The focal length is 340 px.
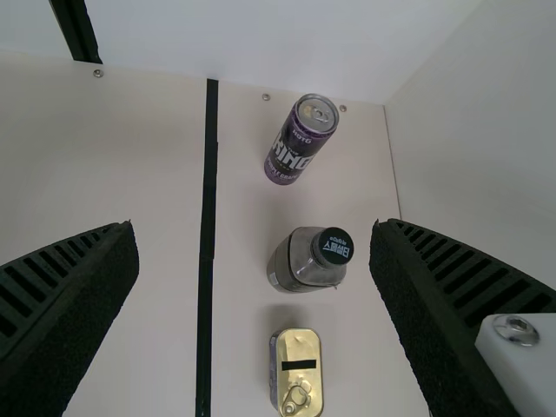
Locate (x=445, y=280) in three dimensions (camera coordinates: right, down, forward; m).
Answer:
(0.040, 0.017, 0.081)

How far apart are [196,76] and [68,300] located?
0.531 meters

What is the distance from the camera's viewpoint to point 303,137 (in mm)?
400

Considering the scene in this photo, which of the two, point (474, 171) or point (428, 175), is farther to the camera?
point (428, 175)

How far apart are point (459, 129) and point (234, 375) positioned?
43.7cm

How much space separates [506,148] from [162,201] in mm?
433

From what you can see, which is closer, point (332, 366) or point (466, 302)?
point (466, 302)

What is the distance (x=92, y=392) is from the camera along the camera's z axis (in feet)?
1.232

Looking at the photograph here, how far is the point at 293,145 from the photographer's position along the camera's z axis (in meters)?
0.420

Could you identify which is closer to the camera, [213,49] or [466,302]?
[466,302]

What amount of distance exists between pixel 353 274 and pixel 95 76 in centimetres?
48.1

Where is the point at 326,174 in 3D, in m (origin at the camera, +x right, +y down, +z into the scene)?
(0.077, -0.055, 0.552)

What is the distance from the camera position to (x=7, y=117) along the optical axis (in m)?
0.448

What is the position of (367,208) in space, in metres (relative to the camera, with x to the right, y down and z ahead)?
(0.144, 0.001, 0.553)

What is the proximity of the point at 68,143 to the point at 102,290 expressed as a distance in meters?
0.452

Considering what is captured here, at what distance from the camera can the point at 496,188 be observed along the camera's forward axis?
40.1 centimetres

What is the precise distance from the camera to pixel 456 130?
18.27 inches

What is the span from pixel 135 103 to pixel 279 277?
332 millimetres

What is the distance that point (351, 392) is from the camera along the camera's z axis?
0.451m

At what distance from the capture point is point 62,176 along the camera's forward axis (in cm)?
44.2

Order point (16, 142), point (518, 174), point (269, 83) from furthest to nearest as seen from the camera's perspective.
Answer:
point (269, 83) > point (16, 142) > point (518, 174)

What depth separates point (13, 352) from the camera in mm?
62

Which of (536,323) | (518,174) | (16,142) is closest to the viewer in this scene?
(536,323)
